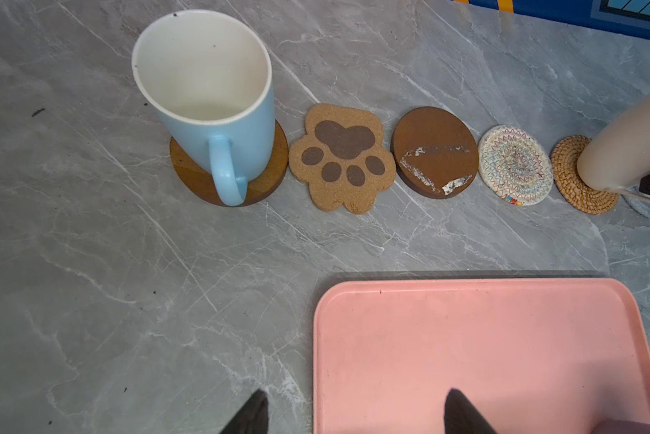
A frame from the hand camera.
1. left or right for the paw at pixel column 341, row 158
left
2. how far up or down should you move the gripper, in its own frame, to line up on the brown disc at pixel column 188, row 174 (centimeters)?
up: 2.4 centimetres
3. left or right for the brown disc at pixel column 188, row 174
left
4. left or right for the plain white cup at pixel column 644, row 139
right
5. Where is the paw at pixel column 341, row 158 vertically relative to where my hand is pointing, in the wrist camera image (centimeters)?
up: 2.9 centimetres
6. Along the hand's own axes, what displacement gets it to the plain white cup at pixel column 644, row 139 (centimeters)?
right: 29.7 centimetres, up: 5.0 centimetres, forward: 23.8 centimetres
